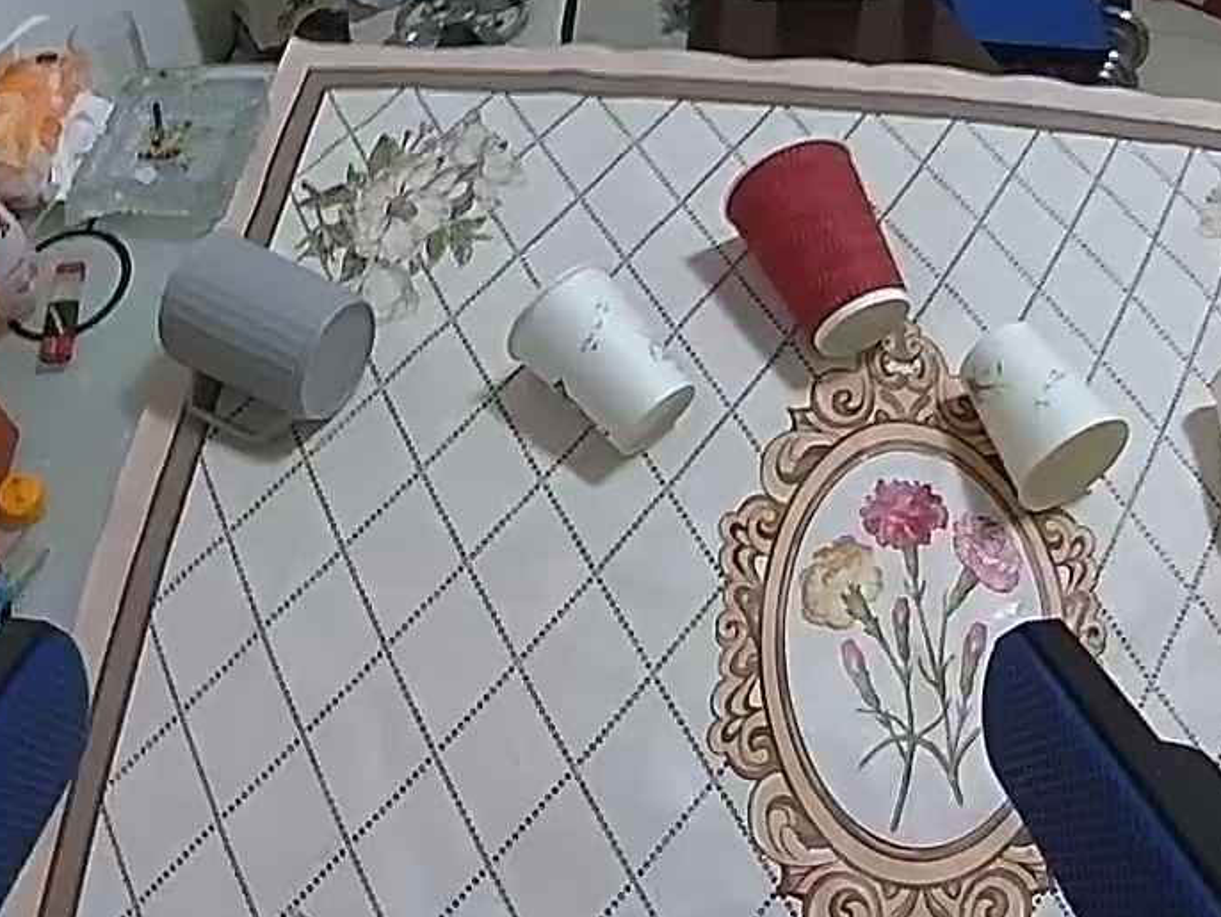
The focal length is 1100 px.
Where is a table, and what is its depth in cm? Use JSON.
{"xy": [449, 807], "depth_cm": 49.2}
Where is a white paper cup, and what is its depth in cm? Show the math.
Location: (598, 353)
Endpoints: (564, 398), (647, 325)
Apparent size = sqrt((647 - 564)^2 + (398 - 325)^2) = 111 px
Real size: about 6.0 cm
Depth = focal length * real size / apparent size = 1100 * 6.0 / 111 = 59.5 cm
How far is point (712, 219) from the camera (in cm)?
71.7
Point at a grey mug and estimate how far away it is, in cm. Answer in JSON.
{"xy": [264, 326], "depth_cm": 58.9}
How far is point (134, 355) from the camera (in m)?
0.679
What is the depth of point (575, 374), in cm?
59.0
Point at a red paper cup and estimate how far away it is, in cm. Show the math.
Location: (816, 250)
Endpoints: (771, 152), (862, 355)
Apparent size = sqrt((862 - 771)^2 + (355 - 152)^2) = 222 px
Real size: about 13.2 cm
Depth = focal length * real size / apparent size = 1100 * 13.2 / 222 = 65.4 cm
